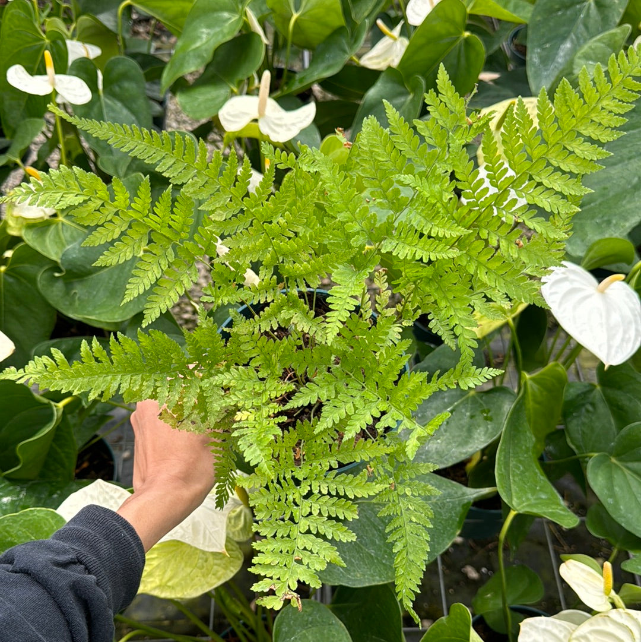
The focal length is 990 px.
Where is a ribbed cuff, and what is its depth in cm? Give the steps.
Location: (107, 552)
Edge pixels: (81, 510), (135, 595)
Size in pixels = √((135 − 81)² + (595 − 510)²) = 101 px
True size ≈ 8.0 cm
Depth = focal length × true size / size in pixels = 990 × 8.0 / 101 = 78.4 cm
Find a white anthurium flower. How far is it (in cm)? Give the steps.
Location: (186, 531)
Edge pixels: (69, 495), (226, 528)
Size in pixels = √((226 − 69)² + (528 − 495)²) = 160 px
True size ≈ 15.3 cm
Depth = focal length × true size / size in pixels = 990 × 15.3 / 160 = 94.7 cm
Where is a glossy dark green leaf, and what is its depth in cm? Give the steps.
Location: (526, 470)
Edge pixels: (508, 414), (566, 527)
Size in pixels = √((566 − 508)² + (527 − 414)²) = 127 px
True size ≈ 12.3 cm
Depth = focal length × true size / size in pixels = 990 × 12.3 / 127 = 95.9 cm
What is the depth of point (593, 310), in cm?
97.2
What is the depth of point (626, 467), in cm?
101.4
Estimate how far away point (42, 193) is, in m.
0.732
